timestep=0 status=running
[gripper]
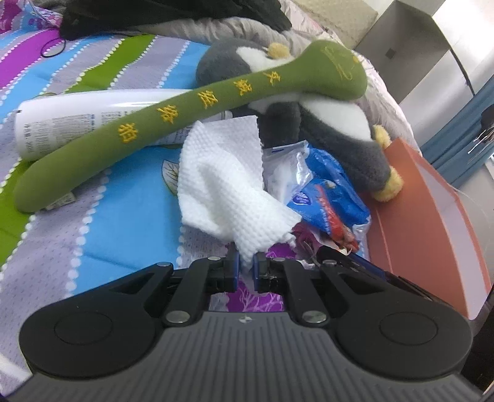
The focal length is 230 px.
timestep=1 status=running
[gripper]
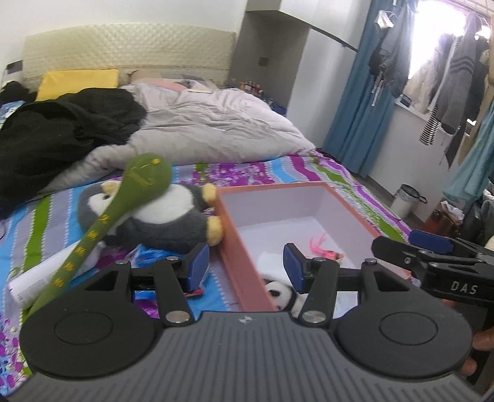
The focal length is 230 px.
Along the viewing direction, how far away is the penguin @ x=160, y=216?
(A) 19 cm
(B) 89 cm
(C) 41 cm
C
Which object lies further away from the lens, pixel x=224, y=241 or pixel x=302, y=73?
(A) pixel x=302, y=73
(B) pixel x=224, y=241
A
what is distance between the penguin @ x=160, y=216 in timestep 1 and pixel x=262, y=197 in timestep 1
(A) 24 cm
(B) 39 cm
A
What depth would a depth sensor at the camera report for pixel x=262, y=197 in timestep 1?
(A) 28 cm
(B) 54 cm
B
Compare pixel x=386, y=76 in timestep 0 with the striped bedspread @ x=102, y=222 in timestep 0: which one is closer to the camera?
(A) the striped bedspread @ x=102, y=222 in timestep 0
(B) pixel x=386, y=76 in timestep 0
A
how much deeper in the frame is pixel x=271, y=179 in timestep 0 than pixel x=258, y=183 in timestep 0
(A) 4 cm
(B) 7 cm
A
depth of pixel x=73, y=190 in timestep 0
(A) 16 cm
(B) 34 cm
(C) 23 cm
A
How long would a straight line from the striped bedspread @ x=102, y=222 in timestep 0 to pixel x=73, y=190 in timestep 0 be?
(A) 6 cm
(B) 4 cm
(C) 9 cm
B
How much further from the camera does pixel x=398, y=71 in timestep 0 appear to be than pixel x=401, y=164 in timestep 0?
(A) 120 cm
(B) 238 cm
A
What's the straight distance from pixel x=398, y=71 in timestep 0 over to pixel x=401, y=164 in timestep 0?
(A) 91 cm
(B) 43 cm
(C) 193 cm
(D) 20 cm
C
